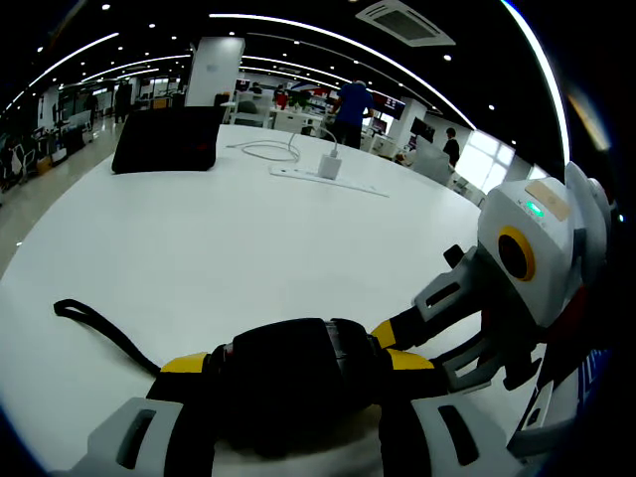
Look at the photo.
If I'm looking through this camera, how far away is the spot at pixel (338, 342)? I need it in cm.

7.7 centimeters, roughly.

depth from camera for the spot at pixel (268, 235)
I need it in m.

Its depth is about 0.250 meters.

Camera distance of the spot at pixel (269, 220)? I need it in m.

Maybe 0.274 meters.

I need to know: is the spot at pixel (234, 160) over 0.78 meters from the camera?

no

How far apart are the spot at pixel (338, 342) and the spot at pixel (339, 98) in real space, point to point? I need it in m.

The distance is about 3.414 meters.

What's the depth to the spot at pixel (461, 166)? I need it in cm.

Approximately 438.8 centimeters.

